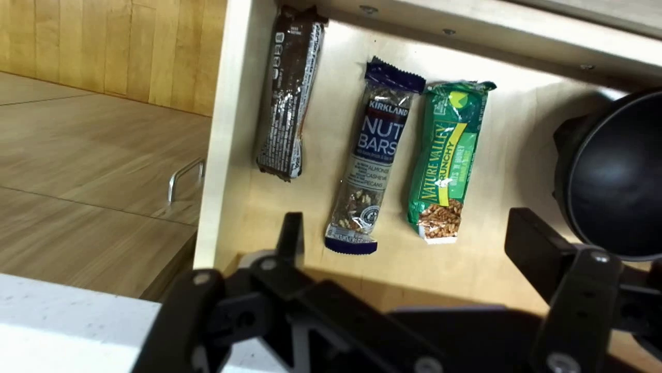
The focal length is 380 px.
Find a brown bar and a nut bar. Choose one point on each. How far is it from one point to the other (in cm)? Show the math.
Brown bar: pixel (290, 98), depth ≈ 28.1 cm
Nut bar: pixel (370, 168), depth ≈ 30.1 cm
Offset in the image plane ≈ 7.9 cm
Depth offset = 30.1 - 28.1 = 2.0 cm
Total distance = √(offset in the image plane² + depth offset²) = √(7.9² + 2.0²) = 8.1 cm
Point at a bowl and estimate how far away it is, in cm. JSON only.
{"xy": [620, 176], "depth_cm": 29.1}
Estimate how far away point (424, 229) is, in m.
0.316
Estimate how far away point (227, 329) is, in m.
0.112
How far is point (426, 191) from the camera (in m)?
0.304
